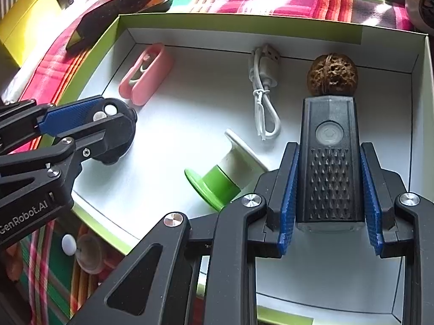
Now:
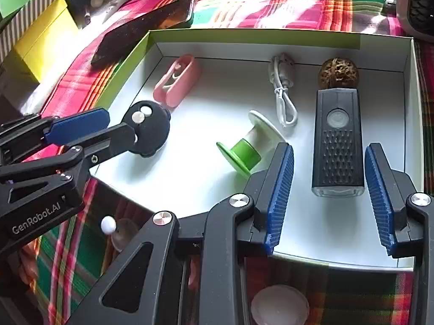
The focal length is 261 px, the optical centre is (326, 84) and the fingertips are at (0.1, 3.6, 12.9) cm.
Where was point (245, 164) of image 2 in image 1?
[218, 200]
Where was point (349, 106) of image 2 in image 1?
[344, 119]
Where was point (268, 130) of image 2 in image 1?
[247, 158]
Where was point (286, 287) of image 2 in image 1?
out of view
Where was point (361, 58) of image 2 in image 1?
[361, 55]
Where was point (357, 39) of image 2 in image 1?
[359, 32]
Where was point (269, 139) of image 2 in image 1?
[250, 169]
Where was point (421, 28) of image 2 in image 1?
out of view
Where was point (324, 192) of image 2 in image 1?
[312, 229]
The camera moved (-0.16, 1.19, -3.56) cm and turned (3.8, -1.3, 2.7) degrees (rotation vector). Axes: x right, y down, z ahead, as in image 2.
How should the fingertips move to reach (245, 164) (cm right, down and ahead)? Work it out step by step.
Match in image 1: (218, 200)
Lens distortion: too large to triangulate
Depth by eye ≈ 12.8 cm
Right of the camera ≈ -4.3 cm
Down from the camera ≈ 4.2 cm
Offset = (right, down, depth) - fingertips = (-4.3, 4.2, 12.8) - (0.1, 3.6, 12.9) = (-4.4, 0.6, -0.1) cm
If I closed now, would that point be between the fingertips? maybe
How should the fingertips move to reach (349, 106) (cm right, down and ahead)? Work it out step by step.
Match in image 1: (344, 119)
Lens distortion: small
Corrected for the turn = (344, 119) rotated by (-3.8, 1.3, -2.7) degrees = (352, 136)
Parallax in y = 136 - 106 = 30 px
Pixels from centre = 136 - 84 = 52 px
Depth = (focal length * move down - pixels from centre * move ahead) / parallax = (261 * 1.19 - 52 * (-3.56)) / 30 = (310.59 - (-185.12)) / 30 = 495.71 / 30 = 16.5 cm
Right of the camera = (x - centre x) * depth / focal length = (349 - 326) * 16.5 / 261 = 1.5 cm
Down from the camera = (y - centre y) * depth / focal length = (106 - 84) * 16.5 / 261 = 1.4 cm
Offset = (right, down, depth) - fingertips = (1.5, 1.4, 16.5) - (0.1, 3.6, 12.9) = (1.4, -2.2, 3.6) cm
If I closed now, would that point be between the fingertips? no
